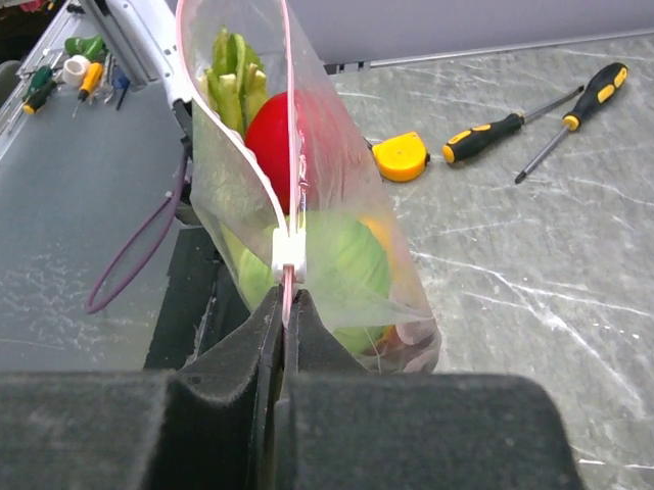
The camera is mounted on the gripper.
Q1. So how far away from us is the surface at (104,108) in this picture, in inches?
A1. Approximately 28.0 inches.

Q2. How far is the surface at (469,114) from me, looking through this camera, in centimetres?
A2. It's roughly 55.9 centimetres from the lens.

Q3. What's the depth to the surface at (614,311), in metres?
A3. 0.395 metres.

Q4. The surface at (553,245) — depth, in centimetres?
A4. Approximately 44.0 centimetres.

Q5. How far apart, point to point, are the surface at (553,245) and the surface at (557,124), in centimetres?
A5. My estimate is 17.2 centimetres.

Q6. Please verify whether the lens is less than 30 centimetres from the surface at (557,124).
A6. Nope

